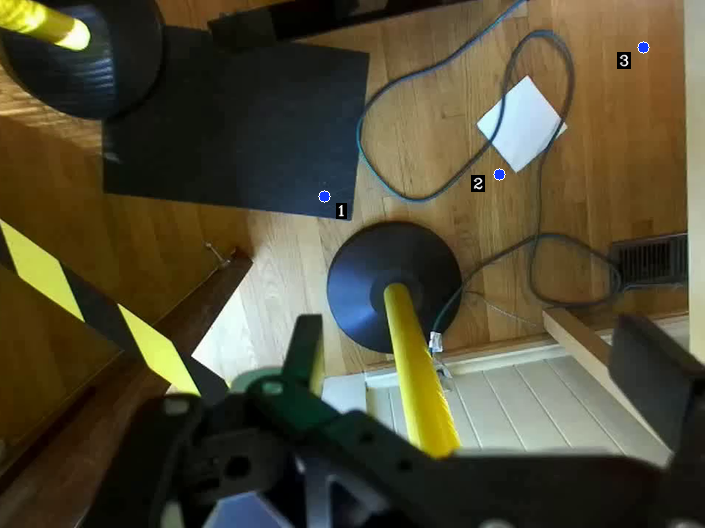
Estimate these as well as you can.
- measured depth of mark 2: 3.9ft
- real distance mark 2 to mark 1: 1.3ft
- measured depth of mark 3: 3.7ft
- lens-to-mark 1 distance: 4.0ft
